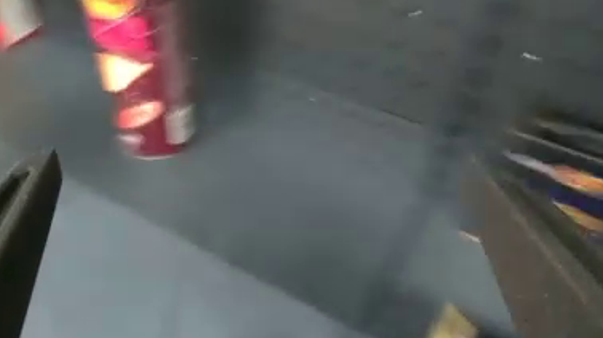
Input: The surface at [559, 165] or the surface at [238, 39], which one's closer?
A. the surface at [559, 165] B. the surface at [238, 39]
Output: A
Input: What depth would a depth sensor at the camera report for the surface at [452, 203]?
A. 44.2 centimetres B. 100.5 centimetres C. 29.3 centimetres D. 66.6 centimetres
Output: A
Input: The surface at [149, 184] is how far from the camera?
A. 204.0 centimetres B. 42.7 centimetres C. 121.2 centimetres D. 71.9 centimetres
Output: B
Input: the depth at the surface at [125, 121]?
A. 42.4 centimetres B. 11.7 centimetres C. 22.3 centimetres
Output: A
Input: Camera distance of the surface at [530, 137]?
A. 36.1 centimetres B. 19.2 centimetres
Output: A
